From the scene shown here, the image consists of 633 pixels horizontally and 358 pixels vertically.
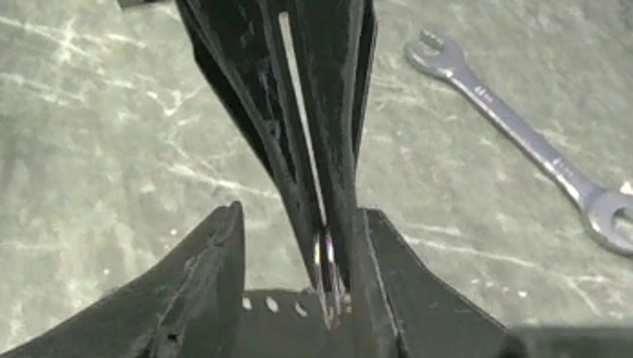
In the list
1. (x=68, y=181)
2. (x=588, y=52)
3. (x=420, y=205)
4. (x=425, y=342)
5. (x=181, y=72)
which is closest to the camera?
(x=425, y=342)

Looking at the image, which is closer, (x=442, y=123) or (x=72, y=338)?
(x=72, y=338)

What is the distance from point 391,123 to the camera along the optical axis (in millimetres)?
550

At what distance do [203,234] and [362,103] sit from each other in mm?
70

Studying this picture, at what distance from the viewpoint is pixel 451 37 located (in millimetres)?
622

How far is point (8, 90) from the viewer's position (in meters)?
0.502

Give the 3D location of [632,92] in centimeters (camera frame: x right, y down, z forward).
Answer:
(25.3, -7.0, 62.7)

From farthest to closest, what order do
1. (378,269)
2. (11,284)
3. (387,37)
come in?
(387,37) → (11,284) → (378,269)

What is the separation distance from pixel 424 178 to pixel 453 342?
445 mm

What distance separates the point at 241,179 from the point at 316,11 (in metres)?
0.337

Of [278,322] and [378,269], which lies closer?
[378,269]

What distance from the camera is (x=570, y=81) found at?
0.620 metres

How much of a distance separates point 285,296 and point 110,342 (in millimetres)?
357

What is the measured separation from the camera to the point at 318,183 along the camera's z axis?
0.176 m

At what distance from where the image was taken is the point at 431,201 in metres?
0.512

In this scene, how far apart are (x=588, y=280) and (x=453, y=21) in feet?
0.811

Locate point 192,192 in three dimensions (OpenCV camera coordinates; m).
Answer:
(-0.074, 0.008, 0.479)

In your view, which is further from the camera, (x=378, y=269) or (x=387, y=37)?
(x=387, y=37)

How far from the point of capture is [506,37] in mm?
640

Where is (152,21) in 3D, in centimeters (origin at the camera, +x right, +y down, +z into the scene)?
(-11.9, -11.4, 56.9)

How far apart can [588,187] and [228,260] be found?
0.449 meters

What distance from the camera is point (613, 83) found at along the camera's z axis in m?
0.629

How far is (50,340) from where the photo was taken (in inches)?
3.57
